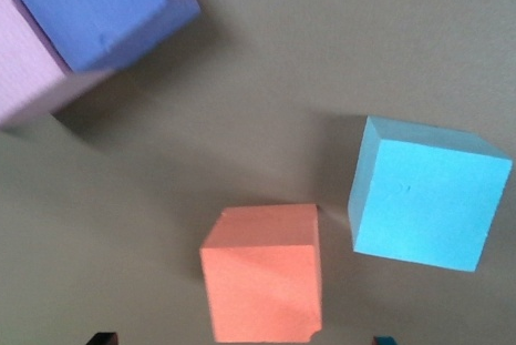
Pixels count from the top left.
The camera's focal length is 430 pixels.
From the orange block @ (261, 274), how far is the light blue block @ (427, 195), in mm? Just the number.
91
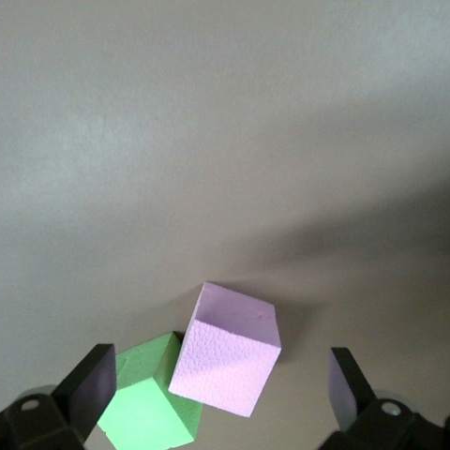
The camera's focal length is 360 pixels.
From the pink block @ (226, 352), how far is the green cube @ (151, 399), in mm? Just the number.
69
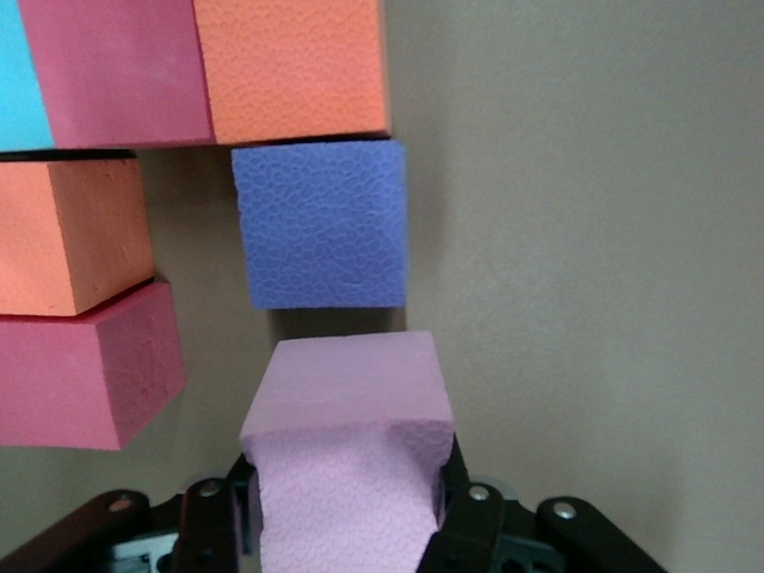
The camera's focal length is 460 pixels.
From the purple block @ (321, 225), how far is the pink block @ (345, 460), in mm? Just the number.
80
